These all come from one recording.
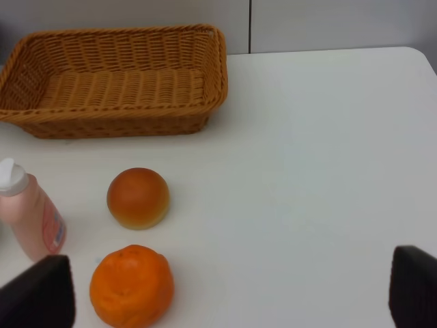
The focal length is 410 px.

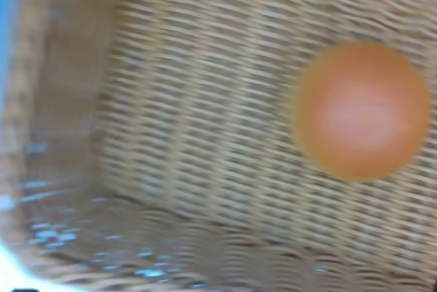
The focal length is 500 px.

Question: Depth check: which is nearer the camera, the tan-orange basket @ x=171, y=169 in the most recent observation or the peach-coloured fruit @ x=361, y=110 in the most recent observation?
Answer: the peach-coloured fruit

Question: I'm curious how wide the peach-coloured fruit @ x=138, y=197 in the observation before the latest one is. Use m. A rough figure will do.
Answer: 0.07 m

